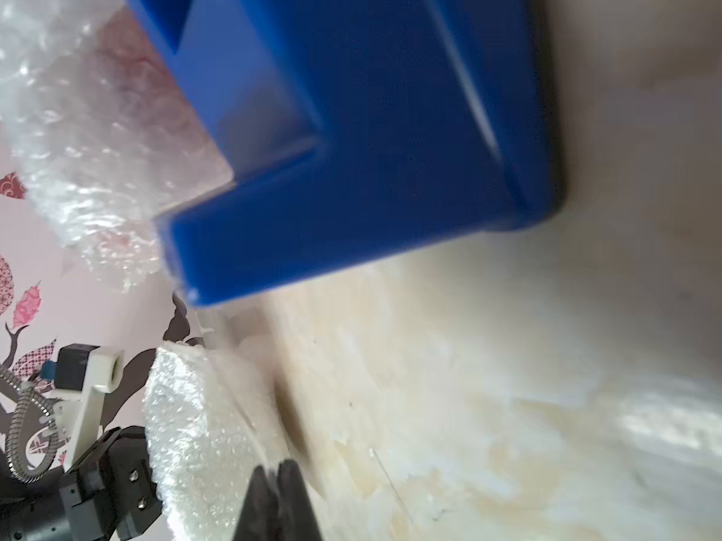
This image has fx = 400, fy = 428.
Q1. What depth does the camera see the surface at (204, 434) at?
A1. roughly 23.7 cm

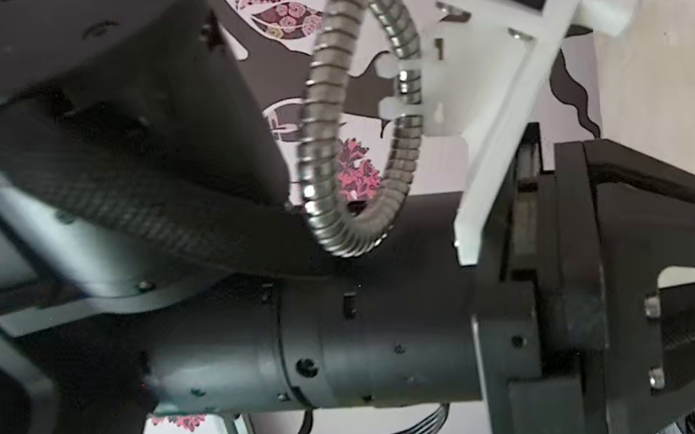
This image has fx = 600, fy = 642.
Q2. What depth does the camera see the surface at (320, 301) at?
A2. roughly 17.0 cm

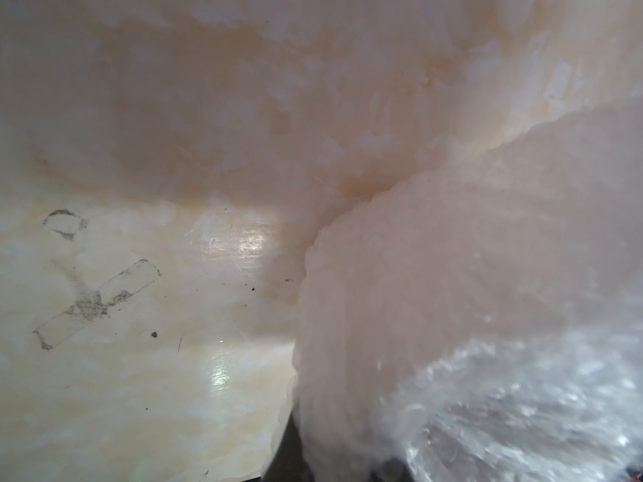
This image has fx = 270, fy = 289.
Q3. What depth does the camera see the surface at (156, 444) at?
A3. roughly 18.7 cm

